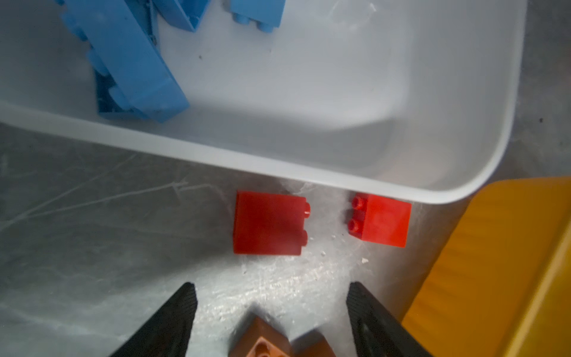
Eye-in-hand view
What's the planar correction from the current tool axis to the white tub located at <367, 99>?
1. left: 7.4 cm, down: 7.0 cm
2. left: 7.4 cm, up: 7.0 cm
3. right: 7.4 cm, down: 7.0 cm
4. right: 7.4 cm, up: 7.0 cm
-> 4.
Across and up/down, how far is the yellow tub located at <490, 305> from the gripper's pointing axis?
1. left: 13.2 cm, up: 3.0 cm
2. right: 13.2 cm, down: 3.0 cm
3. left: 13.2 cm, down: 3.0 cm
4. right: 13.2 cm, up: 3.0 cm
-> 2.
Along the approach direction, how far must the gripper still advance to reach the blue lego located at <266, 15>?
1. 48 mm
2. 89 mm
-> 2.
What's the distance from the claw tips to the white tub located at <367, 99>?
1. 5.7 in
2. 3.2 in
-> 1.
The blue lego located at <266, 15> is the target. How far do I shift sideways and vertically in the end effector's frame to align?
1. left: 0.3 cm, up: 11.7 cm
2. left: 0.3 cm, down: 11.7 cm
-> 1.
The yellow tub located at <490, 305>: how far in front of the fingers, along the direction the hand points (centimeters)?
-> 1.3 cm.
